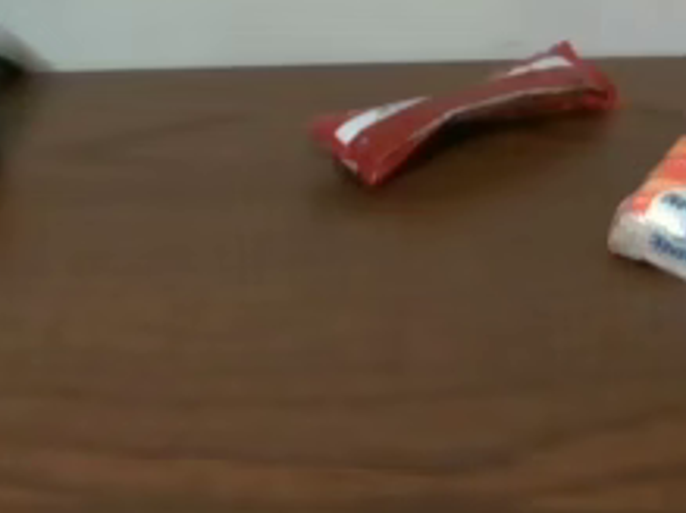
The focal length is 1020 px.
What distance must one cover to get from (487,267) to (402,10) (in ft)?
0.729

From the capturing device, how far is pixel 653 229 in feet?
1.385

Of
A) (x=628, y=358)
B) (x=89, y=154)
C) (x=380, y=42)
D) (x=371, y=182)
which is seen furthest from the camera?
(x=380, y=42)

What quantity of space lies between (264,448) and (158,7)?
33.8 cm

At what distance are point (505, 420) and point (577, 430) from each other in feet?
0.077

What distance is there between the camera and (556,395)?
36.8 cm

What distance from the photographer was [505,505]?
32.6cm

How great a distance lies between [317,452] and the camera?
34.3 centimetres

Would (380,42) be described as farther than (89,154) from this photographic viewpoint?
Yes

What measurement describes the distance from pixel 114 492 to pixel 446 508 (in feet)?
0.346

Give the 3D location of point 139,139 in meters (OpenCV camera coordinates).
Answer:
(-0.110, -0.063, 0.535)

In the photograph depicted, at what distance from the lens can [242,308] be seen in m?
0.411

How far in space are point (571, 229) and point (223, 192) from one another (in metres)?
0.161

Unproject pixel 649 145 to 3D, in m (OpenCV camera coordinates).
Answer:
(0.151, -0.056, 0.528)

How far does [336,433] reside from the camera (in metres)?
0.351

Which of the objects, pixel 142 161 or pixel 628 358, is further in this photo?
pixel 142 161

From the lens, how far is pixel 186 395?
36.6 cm

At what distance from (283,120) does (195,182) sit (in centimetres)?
7.9

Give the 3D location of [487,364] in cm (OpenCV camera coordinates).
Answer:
(5.1, 3.9, 38.3)

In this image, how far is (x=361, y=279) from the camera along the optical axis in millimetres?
426

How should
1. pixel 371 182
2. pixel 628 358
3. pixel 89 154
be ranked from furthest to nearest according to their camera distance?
pixel 89 154, pixel 371 182, pixel 628 358

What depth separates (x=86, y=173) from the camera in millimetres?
505
